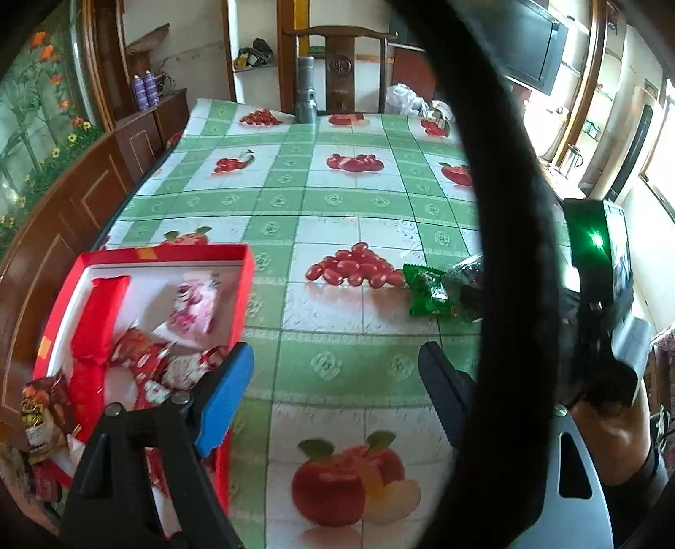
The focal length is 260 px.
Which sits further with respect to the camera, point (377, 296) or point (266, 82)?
point (266, 82)

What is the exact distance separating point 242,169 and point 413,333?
33.0 centimetres

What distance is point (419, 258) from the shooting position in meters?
0.258

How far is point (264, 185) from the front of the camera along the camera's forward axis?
0.328 metres

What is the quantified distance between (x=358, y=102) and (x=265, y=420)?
1612 millimetres

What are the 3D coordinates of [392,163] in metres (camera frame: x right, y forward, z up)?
(0.090, 0.376, 0.182)

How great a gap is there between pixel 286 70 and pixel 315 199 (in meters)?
1.228

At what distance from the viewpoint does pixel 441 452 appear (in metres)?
0.149

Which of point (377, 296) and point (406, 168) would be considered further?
point (406, 168)

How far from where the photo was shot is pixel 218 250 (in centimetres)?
22.0

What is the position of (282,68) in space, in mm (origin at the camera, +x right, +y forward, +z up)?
(-270, 1001, 1092)

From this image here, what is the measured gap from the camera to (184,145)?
416mm

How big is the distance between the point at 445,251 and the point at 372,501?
0.248m

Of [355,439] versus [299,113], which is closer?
[355,439]

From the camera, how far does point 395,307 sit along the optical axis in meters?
0.223

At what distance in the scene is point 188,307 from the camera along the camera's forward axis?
18.2cm

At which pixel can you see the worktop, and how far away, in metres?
[337, 202], 0.307 metres

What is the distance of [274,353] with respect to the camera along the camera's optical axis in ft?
0.639

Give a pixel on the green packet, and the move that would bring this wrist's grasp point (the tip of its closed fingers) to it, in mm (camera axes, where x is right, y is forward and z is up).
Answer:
(430, 291), offset (80, 78, 24)
